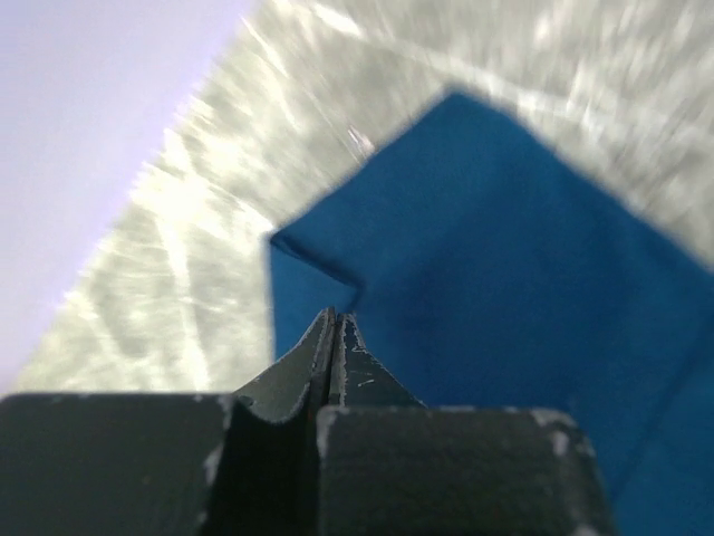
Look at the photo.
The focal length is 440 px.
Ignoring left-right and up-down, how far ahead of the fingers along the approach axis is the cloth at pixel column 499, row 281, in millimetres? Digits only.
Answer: 28
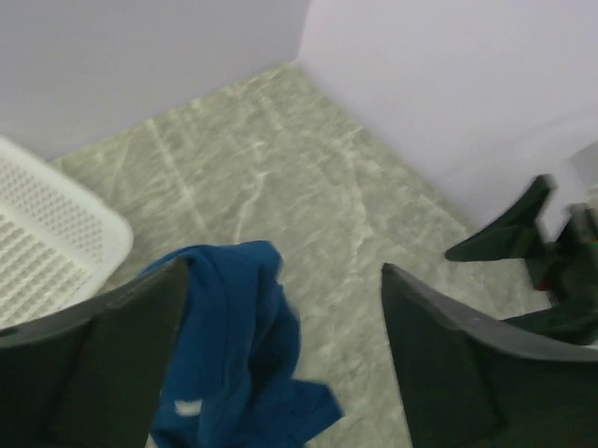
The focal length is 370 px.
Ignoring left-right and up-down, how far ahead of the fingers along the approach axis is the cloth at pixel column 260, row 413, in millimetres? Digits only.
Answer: 15
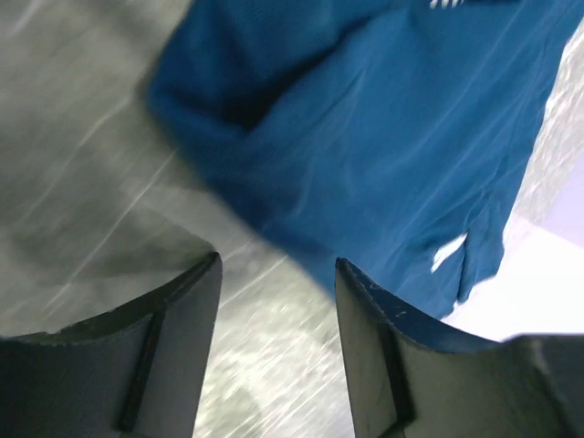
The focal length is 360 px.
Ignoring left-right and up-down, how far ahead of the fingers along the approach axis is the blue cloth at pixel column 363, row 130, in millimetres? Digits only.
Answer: 45
